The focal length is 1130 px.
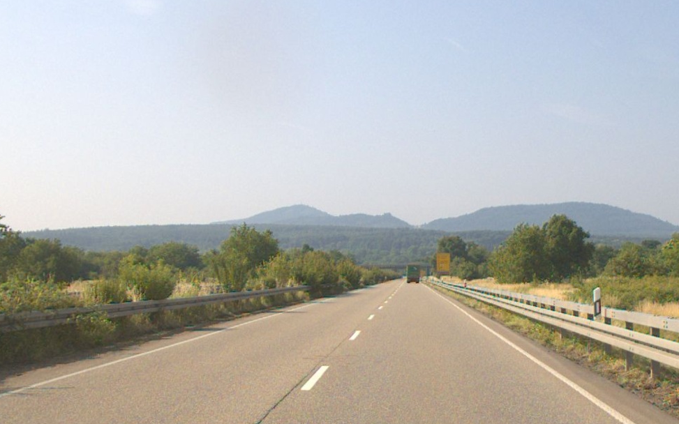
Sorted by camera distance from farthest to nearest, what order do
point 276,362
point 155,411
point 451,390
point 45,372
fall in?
point 276,362, point 45,372, point 451,390, point 155,411

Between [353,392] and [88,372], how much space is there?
5.20 meters

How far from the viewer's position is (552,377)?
16640 millimetres

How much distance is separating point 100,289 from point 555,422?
1712 centimetres

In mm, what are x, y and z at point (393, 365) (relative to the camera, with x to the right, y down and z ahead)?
(912, 2455, 18811)

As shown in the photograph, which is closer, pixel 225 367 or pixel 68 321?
pixel 225 367

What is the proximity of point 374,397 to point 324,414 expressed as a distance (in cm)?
195

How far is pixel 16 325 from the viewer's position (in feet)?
64.2

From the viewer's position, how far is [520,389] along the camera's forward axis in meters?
14.9

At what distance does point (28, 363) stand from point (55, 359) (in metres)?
1.34

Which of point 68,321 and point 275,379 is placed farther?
point 68,321

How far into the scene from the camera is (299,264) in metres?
75.4

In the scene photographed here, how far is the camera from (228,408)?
42.3 ft

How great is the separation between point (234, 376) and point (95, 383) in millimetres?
2047

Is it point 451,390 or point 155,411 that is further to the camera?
point 451,390

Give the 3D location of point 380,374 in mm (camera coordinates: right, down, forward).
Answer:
(632, 2374, 17230)

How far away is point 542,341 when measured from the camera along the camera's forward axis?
2588cm

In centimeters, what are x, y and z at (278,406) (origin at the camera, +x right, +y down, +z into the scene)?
(-71, 216, 1311)

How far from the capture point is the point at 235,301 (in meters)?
46.0

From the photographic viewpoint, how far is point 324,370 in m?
17.8

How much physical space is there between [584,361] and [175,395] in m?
9.54

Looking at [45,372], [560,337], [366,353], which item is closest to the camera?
[45,372]

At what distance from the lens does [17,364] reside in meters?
19.5
